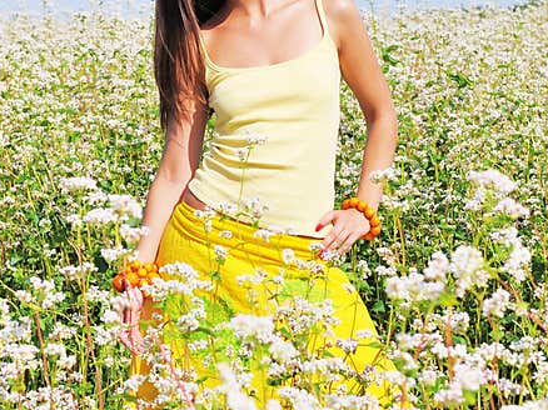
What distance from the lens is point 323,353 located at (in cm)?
310

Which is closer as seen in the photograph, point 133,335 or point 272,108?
point 133,335

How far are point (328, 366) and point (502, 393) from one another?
2.21ft

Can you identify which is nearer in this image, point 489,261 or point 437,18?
point 489,261

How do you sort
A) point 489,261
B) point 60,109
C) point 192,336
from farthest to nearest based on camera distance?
point 60,109, point 489,261, point 192,336

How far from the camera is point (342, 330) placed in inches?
146

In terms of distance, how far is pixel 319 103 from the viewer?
392 centimetres

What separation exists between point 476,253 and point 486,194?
0.57 m

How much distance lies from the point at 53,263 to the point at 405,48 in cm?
307

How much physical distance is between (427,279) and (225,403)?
53 cm

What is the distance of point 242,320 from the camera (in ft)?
7.84

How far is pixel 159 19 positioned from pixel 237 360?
1441 millimetres

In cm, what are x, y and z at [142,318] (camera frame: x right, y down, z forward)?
(-41, 35, 371)

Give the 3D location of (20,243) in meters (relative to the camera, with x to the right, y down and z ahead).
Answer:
(-1.13, 0.17, 5.35)

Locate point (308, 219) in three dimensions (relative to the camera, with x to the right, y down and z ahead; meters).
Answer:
(0.11, 0.05, 3.93)

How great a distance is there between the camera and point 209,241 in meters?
3.80

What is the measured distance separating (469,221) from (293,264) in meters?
1.42

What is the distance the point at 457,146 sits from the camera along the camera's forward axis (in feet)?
18.0

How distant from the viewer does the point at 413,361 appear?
2.45m

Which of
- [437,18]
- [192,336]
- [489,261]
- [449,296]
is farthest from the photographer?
[437,18]

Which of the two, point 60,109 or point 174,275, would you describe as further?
point 60,109

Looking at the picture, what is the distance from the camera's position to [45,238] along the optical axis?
17.4 feet

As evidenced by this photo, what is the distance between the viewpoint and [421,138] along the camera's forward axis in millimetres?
5756
